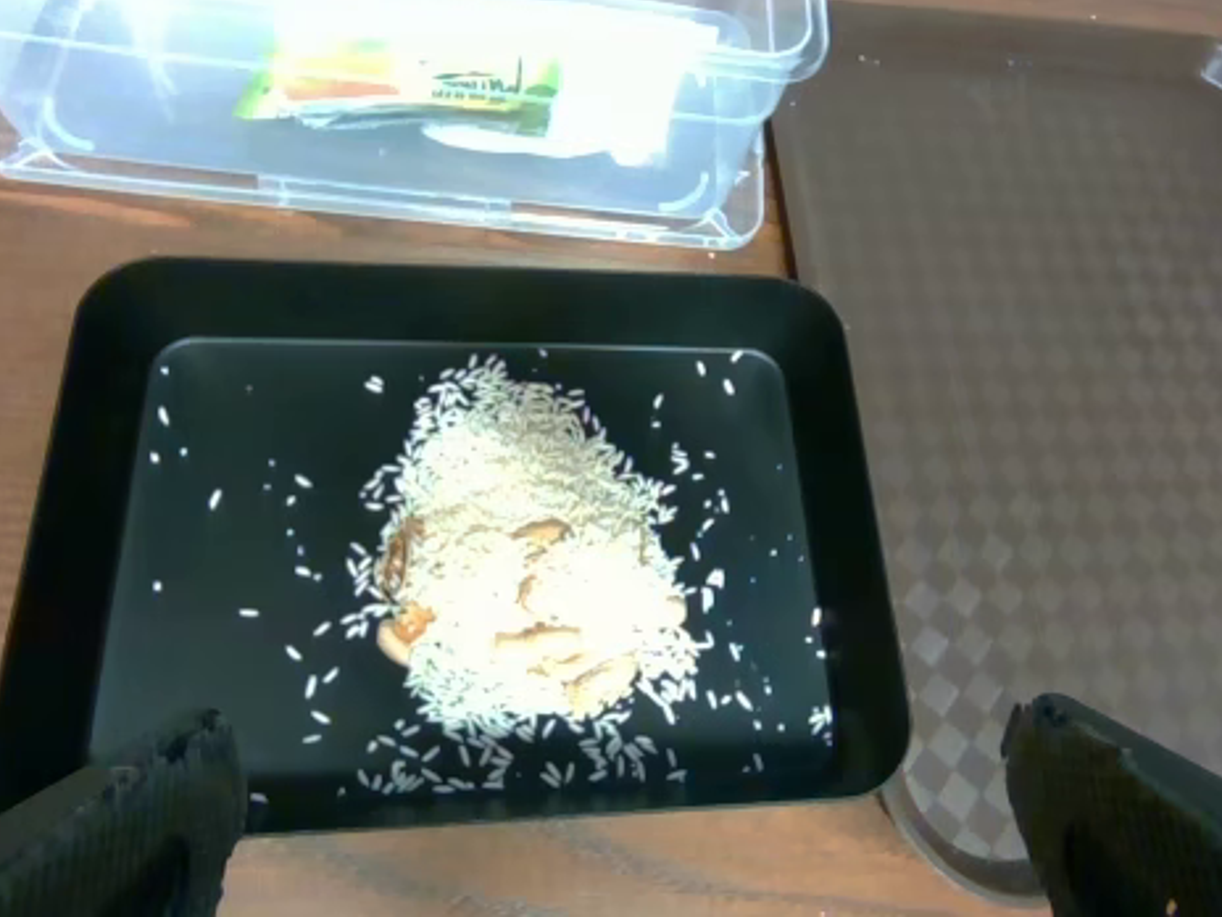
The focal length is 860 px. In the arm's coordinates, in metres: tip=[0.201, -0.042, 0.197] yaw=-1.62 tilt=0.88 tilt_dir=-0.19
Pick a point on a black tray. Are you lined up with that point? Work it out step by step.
Black tray: at (238, 346)
Going straight down, the gripper lands at: (508, 794)
Gap right in the picture ≈ -0.112 m
Gap up in the picture ≈ 0.158 m
Picture right, in the arm's axes = (cos(yaw), sin(yaw)) = (cos(-1.62), sin(-1.62)) = (-0.049, -0.999)
Picture up, in the arm's axes = (-sin(yaw), cos(yaw)) = (0.999, -0.049)
Move = gap right · picture right + gap up · picture up = -0.112 · (-0.049, -0.999) + 0.158 · (0.999, -0.049) = (0.163, 0.104) m
Goal = tip + move = (0.201, -0.042) + (0.163, 0.104) = (0.364, 0.062) m
Length of the move = √(0.163² + 0.104²) = 0.193 m
Lined up (within 0.02 m)? 0.193 ≥ 0.02, so no
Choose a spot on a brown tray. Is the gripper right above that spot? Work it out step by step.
Brown tray: at (1165, 451)
Going straight down, the gripper lands at: (508, 794)
Gap right in the picture ≈ 0.275 m
Gap up in the picture ≈ 0.140 m
Picture right, in the arm's axes = (cos(yaw), sin(yaw)) = (cos(-1.62), sin(-1.62)) = (-0.049, -0.999)
Picture up, in the arm's axes = (-sin(yaw), cos(yaw)) = (0.999, -0.049)
Move = gap right · picture right + gap up · picture up = 0.275 · (-0.049, -0.999) + 0.140 · (0.999, -0.049) = (0.126, -0.282) m
Goal = tip + move = (0.201, -0.042) + (0.126, -0.282) = (0.327, -0.324) m
Length of the move = √(0.126² + (-0.282)²) = 0.309 m
Lined up (within 0.02 m)? 0.309 ≥ 0.02, so no
